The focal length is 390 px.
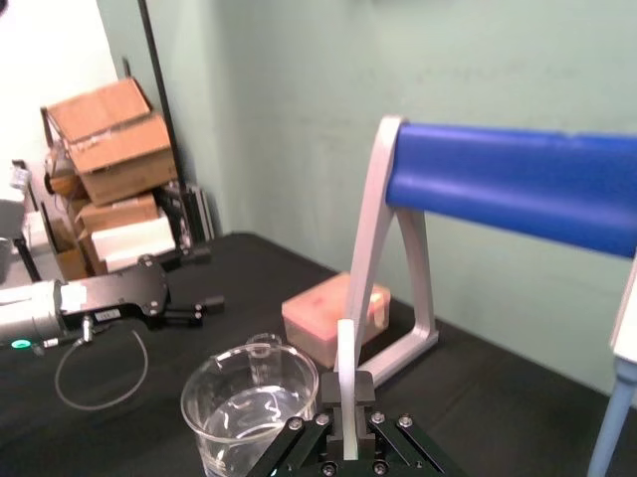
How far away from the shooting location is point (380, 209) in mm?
347

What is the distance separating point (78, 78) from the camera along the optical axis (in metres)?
2.125

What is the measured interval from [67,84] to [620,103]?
2.482 m

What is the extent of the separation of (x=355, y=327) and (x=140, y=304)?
207 millimetres

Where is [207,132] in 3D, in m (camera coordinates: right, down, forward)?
(-0.447, -0.437, 1.520)

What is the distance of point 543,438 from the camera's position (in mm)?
348

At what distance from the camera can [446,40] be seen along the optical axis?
2.191 feet

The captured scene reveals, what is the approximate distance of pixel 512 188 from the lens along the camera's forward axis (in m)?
0.269

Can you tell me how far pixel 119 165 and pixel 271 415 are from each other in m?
1.606

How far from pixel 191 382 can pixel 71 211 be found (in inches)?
81.49

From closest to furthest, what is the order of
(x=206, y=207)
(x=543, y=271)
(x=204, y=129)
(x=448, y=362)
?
(x=448, y=362) → (x=543, y=271) → (x=204, y=129) → (x=206, y=207)

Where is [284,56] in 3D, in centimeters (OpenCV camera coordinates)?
(-9.9, -49.2, 101.5)

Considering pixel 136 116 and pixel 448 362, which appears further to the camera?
pixel 136 116

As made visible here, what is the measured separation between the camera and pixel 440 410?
385mm

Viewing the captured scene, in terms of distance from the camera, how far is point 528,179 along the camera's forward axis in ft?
0.858

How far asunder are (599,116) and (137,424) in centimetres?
69.1

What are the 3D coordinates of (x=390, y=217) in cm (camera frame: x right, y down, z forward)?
(6.2, -2.5, 35.9)

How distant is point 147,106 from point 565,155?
172.9 cm

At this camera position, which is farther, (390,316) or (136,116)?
(136,116)

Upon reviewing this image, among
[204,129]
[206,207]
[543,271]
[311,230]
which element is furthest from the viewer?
[206,207]

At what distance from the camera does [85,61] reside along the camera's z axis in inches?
83.48

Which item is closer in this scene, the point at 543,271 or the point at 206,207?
the point at 543,271

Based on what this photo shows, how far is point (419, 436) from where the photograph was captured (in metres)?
0.141
